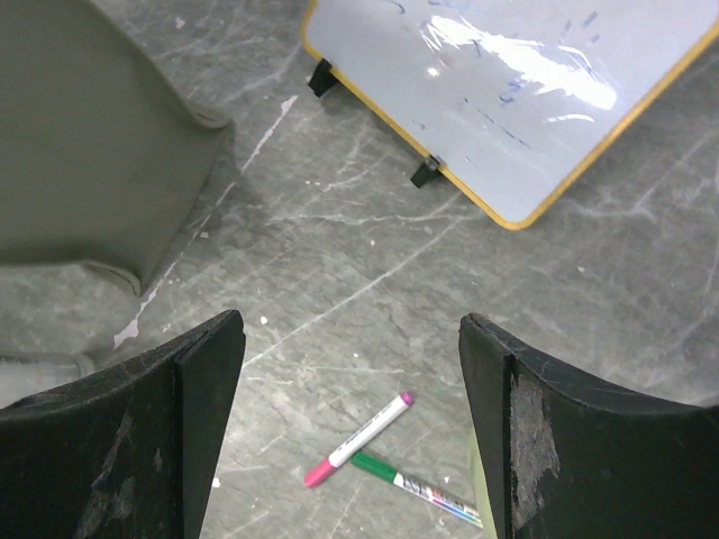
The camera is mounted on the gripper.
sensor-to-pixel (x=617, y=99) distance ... 13 inches
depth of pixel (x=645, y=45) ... 12 inches
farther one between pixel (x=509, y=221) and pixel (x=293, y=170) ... pixel (x=293, y=170)
